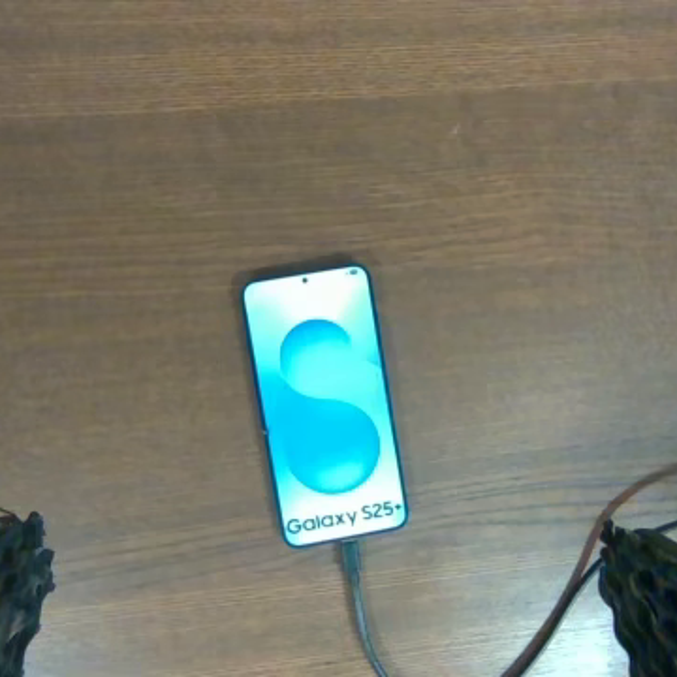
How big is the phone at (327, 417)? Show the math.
Real size ≈ 15.7 cm
Endpoints: (304, 273), (347, 537)
Size in pixels = √((347 - 304)² + (537 - 273)²) = 267 px
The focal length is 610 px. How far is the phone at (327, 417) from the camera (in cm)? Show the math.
Distance = focal length × real size / size in pixels = 610 × 15.7 / 267 = 35.9 cm
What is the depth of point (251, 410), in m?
0.361
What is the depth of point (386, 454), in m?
0.360
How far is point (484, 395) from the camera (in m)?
0.374
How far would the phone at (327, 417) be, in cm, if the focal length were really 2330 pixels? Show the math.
Distance = focal length × real size / size in pixels = 2330 × 15.7 / 267 = 137.0 cm
